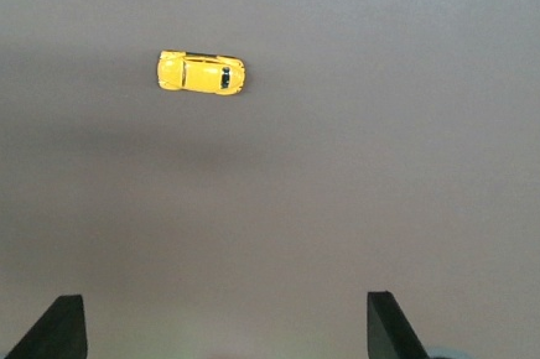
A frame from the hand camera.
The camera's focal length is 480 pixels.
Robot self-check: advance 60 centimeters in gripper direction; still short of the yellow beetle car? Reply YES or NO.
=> NO
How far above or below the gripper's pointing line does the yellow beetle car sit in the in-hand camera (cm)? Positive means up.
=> +7.7
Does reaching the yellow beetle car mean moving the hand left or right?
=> left
